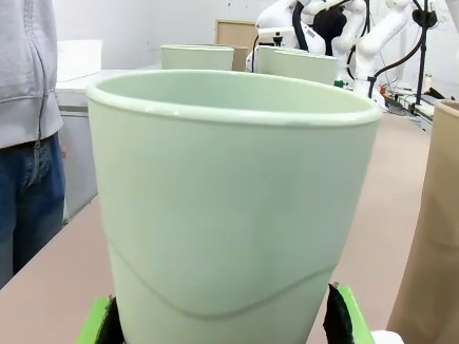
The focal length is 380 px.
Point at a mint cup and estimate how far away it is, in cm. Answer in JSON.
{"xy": [231, 173], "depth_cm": 6.6}
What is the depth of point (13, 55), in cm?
52.4
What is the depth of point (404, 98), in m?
2.25
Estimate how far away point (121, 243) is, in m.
0.09
